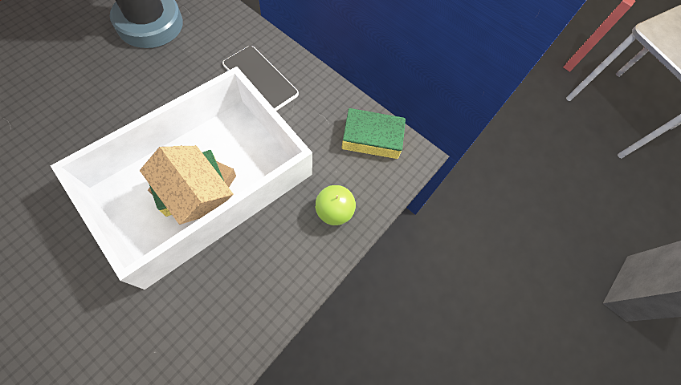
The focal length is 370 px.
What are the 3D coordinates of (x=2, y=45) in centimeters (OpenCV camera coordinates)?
(-61.3, -26.7, 67.0)

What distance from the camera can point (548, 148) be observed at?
71.25 inches

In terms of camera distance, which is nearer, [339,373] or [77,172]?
[77,172]

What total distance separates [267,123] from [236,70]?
0.096m

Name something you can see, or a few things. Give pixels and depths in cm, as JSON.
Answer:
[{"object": "phone", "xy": [263, 76], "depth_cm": 67.9}, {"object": "box", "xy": [185, 182], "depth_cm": 47.6}, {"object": "sponge", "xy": [373, 133], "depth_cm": 62.0}]

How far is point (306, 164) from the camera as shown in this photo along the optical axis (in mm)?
569

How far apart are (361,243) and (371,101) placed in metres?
0.272

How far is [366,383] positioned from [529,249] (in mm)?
886

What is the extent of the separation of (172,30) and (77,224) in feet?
1.258

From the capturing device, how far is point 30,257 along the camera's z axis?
53.1 centimetres

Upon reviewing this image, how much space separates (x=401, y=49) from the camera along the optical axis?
3.240 ft

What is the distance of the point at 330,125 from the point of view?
659 mm

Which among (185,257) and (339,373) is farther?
(339,373)

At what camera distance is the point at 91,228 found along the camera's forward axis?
1.574 ft

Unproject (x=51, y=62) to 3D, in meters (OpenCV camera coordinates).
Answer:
(-0.518, -0.233, 0.663)

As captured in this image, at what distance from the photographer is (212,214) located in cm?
50.0

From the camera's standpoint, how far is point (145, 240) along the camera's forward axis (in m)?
0.551

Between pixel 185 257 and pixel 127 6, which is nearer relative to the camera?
pixel 185 257
